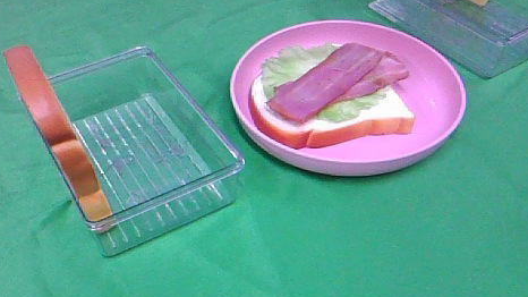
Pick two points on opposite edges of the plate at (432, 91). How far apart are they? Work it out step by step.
Physical size ≈ 20.7 cm
Edges: (231, 98), (465, 98)
Size in the image = 465 − 231 = 234 px
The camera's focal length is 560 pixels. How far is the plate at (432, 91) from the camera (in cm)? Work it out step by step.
Depth = focal length × physical size / size in the image = 560 × 20.7 / 234 = 49.5 cm
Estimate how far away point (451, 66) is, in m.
0.527
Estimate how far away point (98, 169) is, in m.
0.507
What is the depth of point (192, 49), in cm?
62.5
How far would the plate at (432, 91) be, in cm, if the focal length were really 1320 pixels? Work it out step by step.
Depth = focal length × physical size / size in the image = 1320 × 20.7 / 234 = 116.8 cm
